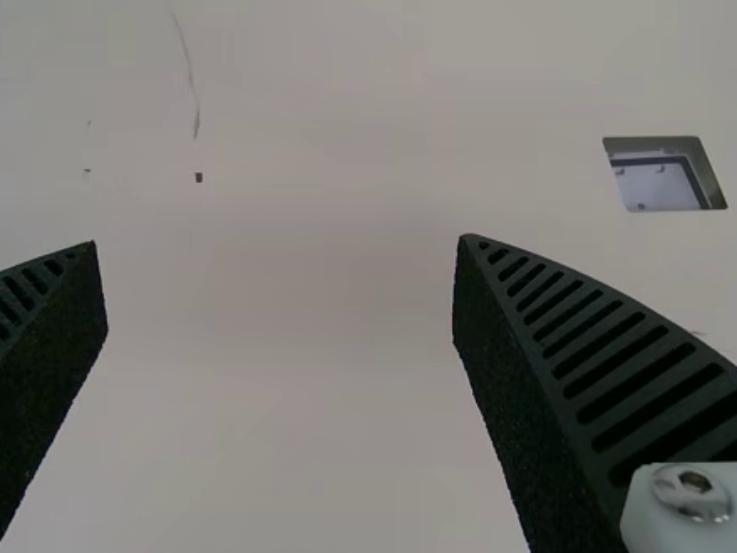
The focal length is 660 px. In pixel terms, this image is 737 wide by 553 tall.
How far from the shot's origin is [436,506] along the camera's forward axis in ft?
0.924

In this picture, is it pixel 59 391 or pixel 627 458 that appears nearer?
pixel 627 458

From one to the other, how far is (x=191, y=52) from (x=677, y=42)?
30.6 centimetres

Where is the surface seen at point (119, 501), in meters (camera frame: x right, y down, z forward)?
(-0.101, 0.092, 0.263)

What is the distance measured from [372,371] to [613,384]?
0.216 meters

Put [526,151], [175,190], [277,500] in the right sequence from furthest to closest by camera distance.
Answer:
[526,151]
[175,190]
[277,500]

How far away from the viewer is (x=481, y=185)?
1.160 ft

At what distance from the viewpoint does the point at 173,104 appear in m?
0.346

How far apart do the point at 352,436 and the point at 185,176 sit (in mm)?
154

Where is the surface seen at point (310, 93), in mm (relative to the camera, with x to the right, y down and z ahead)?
(-33, -104, 363)

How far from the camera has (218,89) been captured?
35.4 centimetres

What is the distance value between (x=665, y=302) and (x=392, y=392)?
5.92 inches

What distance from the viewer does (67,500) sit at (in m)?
0.260

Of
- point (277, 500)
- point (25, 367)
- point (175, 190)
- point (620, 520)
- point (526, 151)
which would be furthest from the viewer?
point (526, 151)

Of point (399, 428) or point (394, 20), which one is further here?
point (394, 20)

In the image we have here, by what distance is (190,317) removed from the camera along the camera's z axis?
0.982 feet

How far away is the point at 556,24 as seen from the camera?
0.414m

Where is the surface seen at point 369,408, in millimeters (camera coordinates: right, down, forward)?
(0, 58, 295)

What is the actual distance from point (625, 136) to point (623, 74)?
49 millimetres

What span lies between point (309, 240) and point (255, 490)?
12.0 centimetres

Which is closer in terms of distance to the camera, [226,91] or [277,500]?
[277,500]

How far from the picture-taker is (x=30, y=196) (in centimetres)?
31.2

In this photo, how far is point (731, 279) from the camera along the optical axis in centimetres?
35.1
